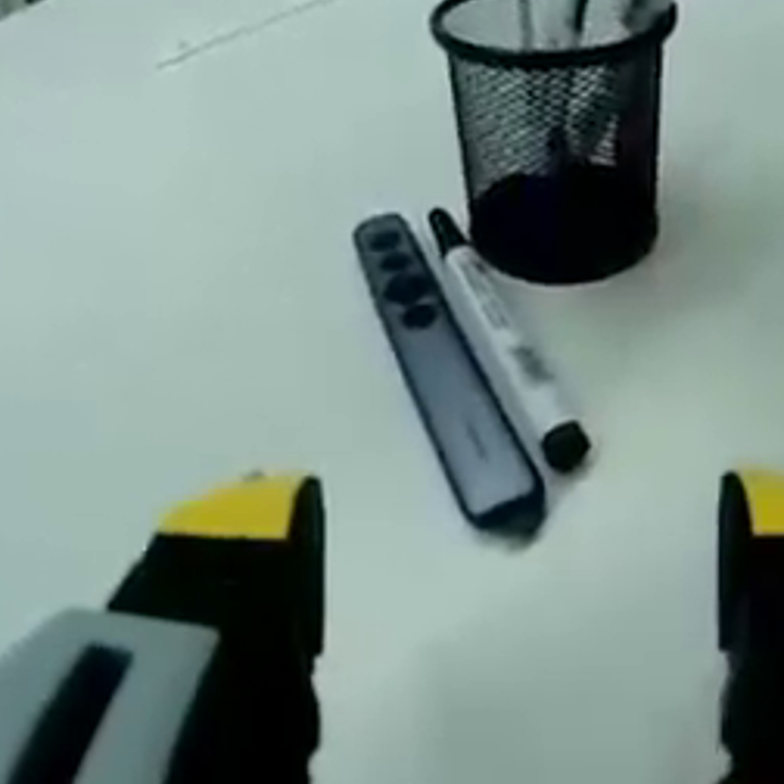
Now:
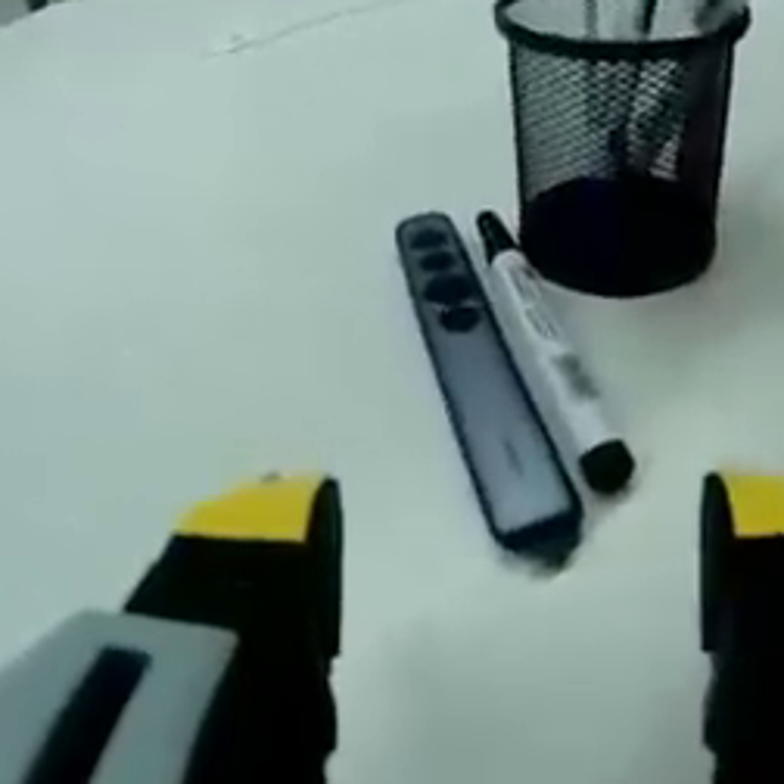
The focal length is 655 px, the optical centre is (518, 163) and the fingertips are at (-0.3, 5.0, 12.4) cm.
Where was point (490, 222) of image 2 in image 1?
[441, 219]
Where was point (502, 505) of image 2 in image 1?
[472, 489]
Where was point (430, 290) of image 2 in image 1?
[391, 290]
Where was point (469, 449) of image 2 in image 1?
[438, 438]
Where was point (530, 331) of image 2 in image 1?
[485, 324]
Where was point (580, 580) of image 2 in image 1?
[548, 553]
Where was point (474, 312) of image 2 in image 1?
[431, 309]
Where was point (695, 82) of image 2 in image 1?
[625, 83]
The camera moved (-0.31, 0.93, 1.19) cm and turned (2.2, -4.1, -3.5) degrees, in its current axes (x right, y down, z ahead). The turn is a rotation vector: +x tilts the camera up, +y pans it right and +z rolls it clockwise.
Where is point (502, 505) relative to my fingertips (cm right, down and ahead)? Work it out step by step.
In image 1: (472, 489)
Lens distortion: too large to triangulate
Estimated depth ~ 15.0 cm
Right of the camera ~ -0.4 cm
Down from the camera ~ 8.7 cm
From the fingertips = (right, down, depth) - fingertips = (-0.4, 8.7, 15.0) - (-0.3, 5.0, 12.4) = (-0.1, 3.7, 2.6) cm
Between the fingers? no
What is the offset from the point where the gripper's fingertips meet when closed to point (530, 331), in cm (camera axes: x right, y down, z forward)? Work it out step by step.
In image 1: (485, 324)
Lens distortion: small
With the camera's turn undone = (485, 324) rotated by (-2.2, 4.1, 3.5) degrees = (521, 350)
Shift in y = 350 - 331 = 19 px
Pixels from centre = 350 - 163 = 187 px
Depth = (focal length * move down - pixels from centre * move ahead) / shift = (655 * 0.93 - 187 * 1.19) / 19 = (609.15 - 222.53) / 19 = 386.62 / 19 = 20.3 cm
Right of the camera = (x - centre x) * depth / focal length = (530 - 518) * 20.3 / 655 = 0.4 cm
Down from the camera = (y - centre y) * depth / focal length = (331 - 163) * 20.3 / 655 = 5.2 cm
From the fingertips = (right, down, depth) - fingertips = (0.4, 5.2, 20.3) - (-0.3, 5.0, 12.4) = (0.7, 0.2, 7.9) cm
Between the fingers? no
